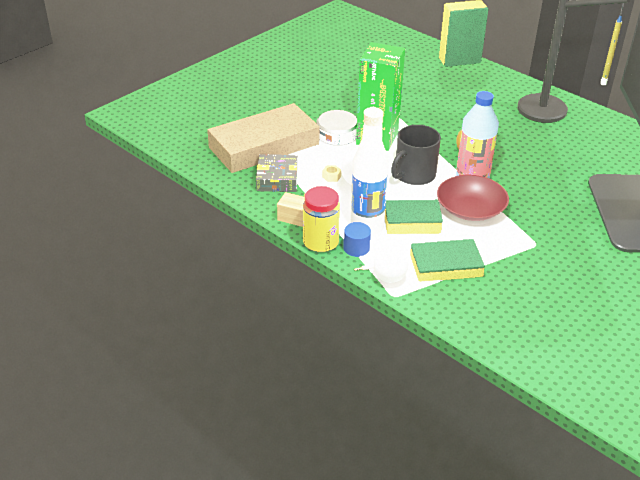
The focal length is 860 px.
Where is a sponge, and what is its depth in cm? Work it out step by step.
Position in the image: (446, 260)
Endpoints: (412, 262), (481, 257)
Span in the image = √((481 - 412)² + (262 - 257)²) = 69 px
Real span ≈ 11.5 cm
Depth = focal length × real span / span in the image = 860 × 11.5 / 69 = 143.3 cm
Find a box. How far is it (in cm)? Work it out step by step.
Position in the image: (263, 136)
Endpoints: (214, 152), (314, 122)
Span in the image = √((314 - 214)² + (152 - 122)²) = 104 px
Real span ≈ 20.6 cm
Depth = focal length × real span / span in the image = 860 × 20.6 / 104 = 170.3 cm
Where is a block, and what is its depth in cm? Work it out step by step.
Position in the image: (291, 209)
Endpoints: (289, 222), (290, 194)
Span in the image = √((290 - 289)² + (222 - 194)²) = 28 px
Real span ≈ 5.1 cm
Depth = focal length × real span / span in the image = 860 × 5.1 / 28 = 156.6 cm
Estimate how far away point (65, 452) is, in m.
2.122
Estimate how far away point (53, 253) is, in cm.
269.2
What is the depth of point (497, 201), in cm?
156.1
